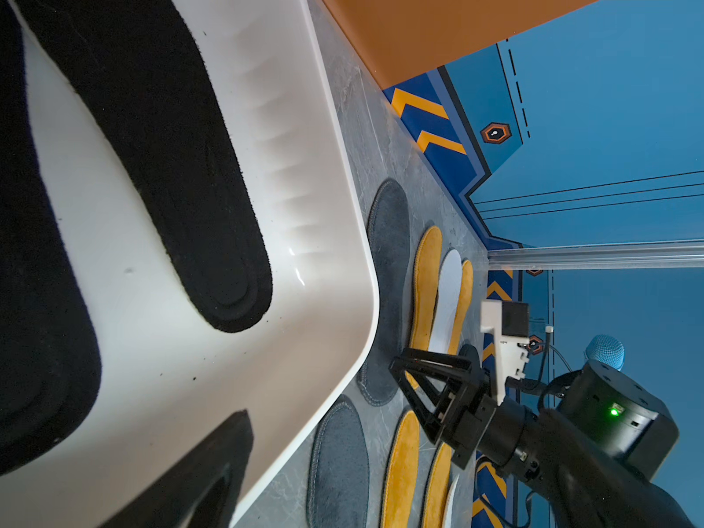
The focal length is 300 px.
For the TCP to aim directly at the black insole at (122, 48), the required in-plane correction is 145 millimetres to the left and 111 millimetres up.
